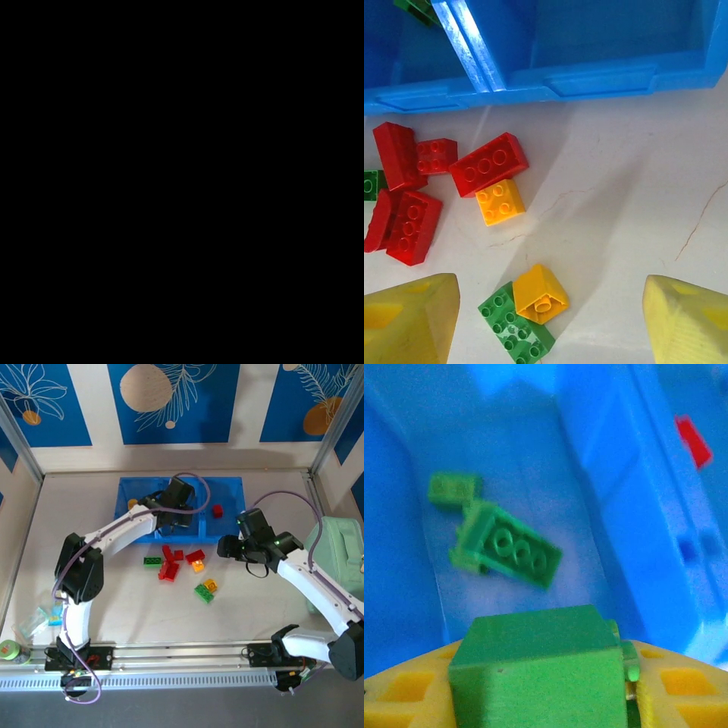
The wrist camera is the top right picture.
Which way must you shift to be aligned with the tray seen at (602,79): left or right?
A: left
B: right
B: right
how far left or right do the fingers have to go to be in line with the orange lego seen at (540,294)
left 0.8 cm
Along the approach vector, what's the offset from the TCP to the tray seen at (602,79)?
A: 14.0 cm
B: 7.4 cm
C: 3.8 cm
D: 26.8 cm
A: 14.0 cm
